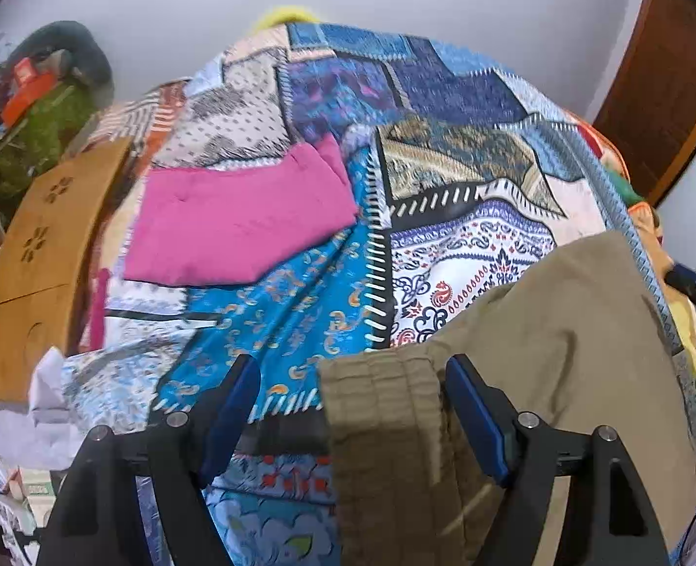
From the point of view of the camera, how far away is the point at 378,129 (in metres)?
0.30

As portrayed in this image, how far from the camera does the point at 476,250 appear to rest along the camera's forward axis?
0.19m

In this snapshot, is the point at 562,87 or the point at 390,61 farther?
the point at 562,87

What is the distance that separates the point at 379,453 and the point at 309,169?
0.28m

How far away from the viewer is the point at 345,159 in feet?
0.97

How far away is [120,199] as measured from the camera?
1.311 ft

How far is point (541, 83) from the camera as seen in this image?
4.183ft

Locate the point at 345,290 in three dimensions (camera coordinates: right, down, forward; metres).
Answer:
(-0.002, 0.005, 0.213)

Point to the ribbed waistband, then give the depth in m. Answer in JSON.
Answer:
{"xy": [380, 406], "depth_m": 0.113}

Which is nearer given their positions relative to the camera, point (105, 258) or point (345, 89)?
point (105, 258)

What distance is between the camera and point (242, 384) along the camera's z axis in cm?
9.1

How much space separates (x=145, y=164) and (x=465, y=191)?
61.5 centimetres

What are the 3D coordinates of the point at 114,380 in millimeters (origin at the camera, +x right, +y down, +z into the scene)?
(-193, 81, 182)

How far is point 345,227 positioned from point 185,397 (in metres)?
0.19

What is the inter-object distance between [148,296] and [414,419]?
0.821ft

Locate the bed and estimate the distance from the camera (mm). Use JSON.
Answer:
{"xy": [302, 308], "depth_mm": 223}

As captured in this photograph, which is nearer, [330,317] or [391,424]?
[391,424]

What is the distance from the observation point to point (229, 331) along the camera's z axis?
0.22m

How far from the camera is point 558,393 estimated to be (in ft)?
0.37
